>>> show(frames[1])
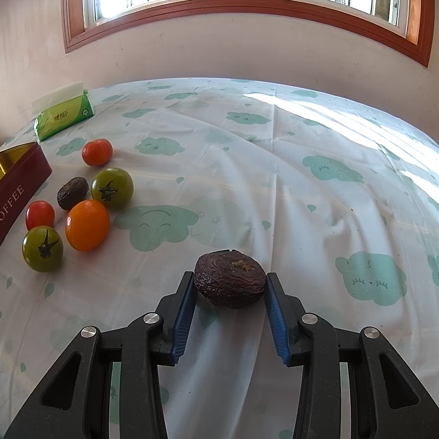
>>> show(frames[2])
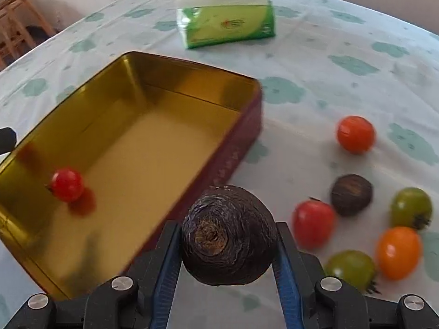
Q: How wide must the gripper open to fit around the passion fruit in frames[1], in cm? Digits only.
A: 3.8
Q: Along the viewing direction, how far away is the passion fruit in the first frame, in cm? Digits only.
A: 10.3
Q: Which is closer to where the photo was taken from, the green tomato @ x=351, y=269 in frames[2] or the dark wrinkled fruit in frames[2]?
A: dark wrinkled fruit
